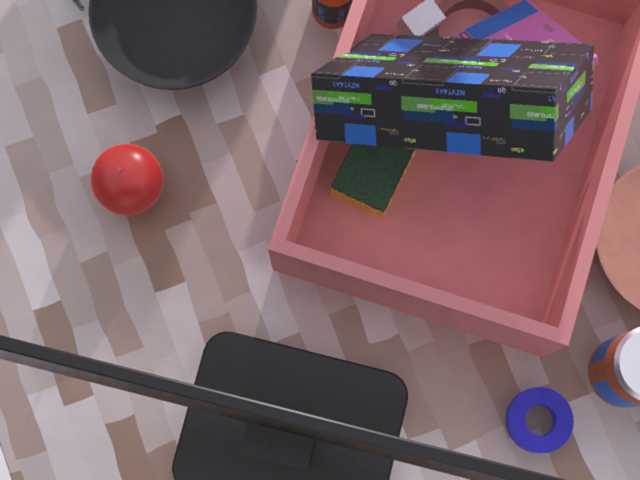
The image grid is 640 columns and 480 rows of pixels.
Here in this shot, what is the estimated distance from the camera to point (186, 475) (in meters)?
1.093

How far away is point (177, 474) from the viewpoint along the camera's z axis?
1.094 m

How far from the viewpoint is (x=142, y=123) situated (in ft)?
3.865

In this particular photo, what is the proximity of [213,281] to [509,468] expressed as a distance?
1.925 feet

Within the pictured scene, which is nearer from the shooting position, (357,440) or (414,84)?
(357,440)

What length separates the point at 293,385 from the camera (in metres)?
1.112

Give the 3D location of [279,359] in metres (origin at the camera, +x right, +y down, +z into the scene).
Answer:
(-0.042, 0.125, 1.117)

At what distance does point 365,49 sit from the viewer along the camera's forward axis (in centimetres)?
107.5

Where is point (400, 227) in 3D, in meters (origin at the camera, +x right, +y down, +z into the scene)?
(0.087, -0.013, 1.153)

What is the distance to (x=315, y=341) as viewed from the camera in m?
1.131

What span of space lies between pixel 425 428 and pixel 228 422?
20.5 cm

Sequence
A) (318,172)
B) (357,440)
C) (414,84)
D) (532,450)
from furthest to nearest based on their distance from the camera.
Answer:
1. (318,172)
2. (532,450)
3. (414,84)
4. (357,440)

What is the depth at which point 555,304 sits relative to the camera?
1.070 m

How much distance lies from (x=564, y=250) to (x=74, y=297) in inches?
20.50

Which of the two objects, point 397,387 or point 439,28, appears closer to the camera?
point 397,387

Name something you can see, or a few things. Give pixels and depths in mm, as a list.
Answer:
- box [456,95]: 956 mm
- sponge [371,177]: 1122 mm

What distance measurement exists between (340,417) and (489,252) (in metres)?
0.238

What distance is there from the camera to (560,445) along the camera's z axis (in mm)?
1092
